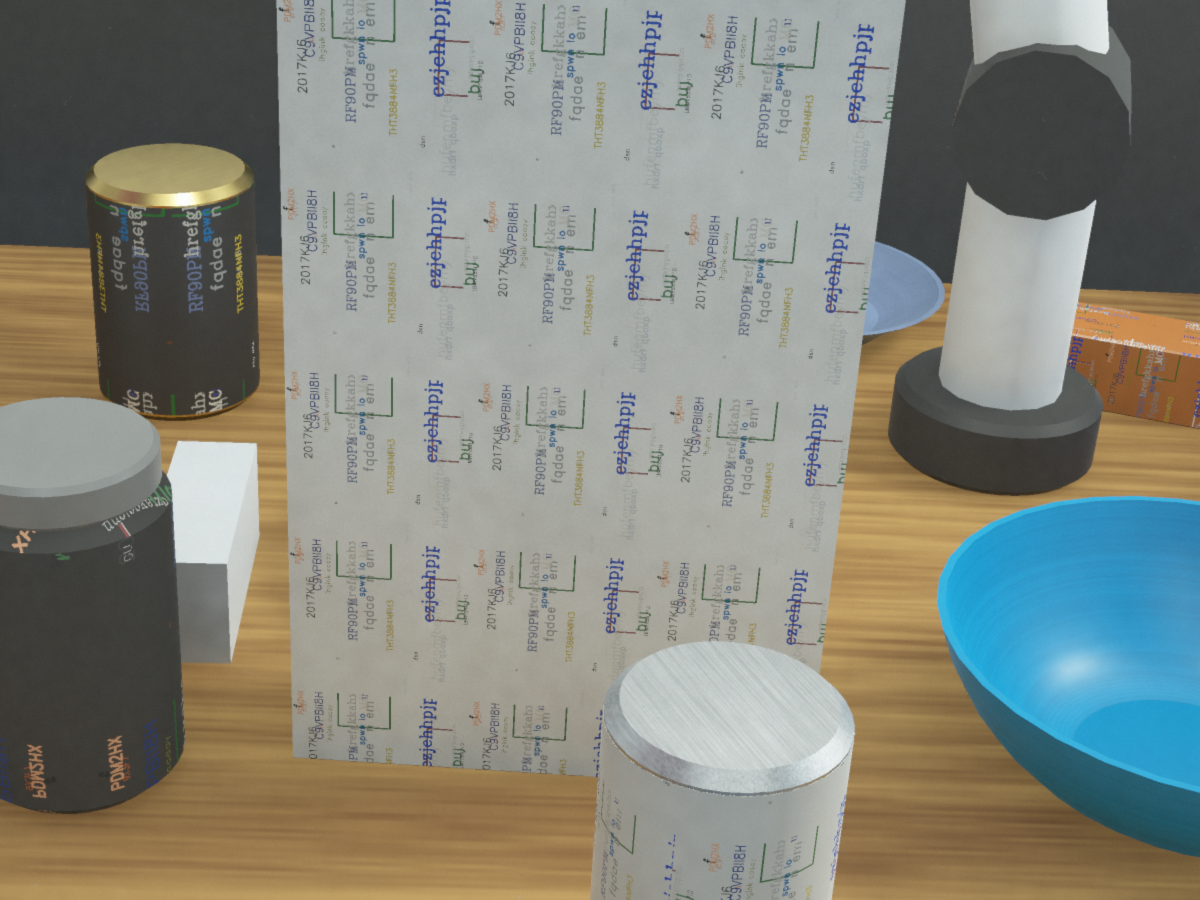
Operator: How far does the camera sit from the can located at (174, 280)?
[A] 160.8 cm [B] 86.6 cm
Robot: B
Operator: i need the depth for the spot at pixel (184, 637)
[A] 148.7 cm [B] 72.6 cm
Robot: B
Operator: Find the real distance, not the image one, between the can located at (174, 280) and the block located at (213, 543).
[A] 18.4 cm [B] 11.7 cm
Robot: A
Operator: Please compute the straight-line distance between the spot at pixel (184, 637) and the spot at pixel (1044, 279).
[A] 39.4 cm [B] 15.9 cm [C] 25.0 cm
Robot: A
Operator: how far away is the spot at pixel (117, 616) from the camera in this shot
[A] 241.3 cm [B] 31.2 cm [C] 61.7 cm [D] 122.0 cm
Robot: C
